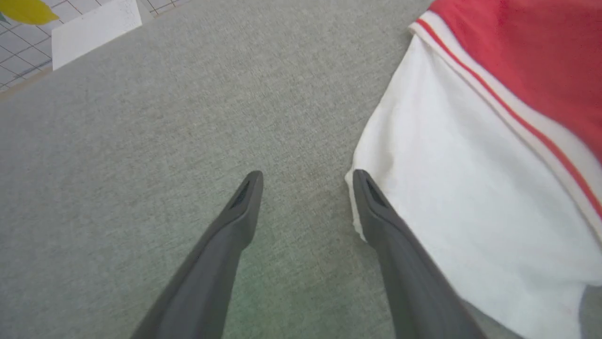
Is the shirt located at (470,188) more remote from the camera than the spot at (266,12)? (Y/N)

N

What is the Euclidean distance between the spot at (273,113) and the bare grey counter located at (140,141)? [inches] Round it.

roughly 3 inches

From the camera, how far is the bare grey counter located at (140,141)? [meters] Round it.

It's roughly 0.12 meters from the lens.

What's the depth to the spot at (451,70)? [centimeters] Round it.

It's 12 centimeters away.

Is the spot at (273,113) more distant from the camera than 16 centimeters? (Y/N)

N

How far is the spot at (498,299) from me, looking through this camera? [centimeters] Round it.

Depth: 9 centimeters.

